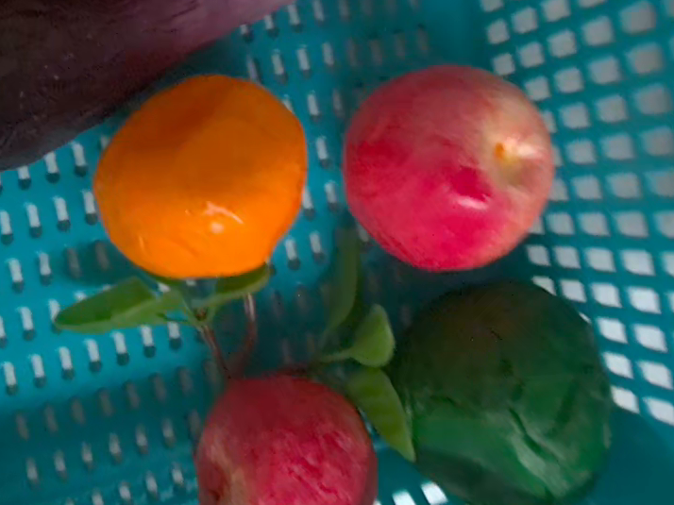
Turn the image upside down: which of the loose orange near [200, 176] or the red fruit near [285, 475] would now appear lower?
The loose orange
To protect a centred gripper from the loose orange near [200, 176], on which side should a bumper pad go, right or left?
Left
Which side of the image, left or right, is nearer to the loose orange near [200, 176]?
Left
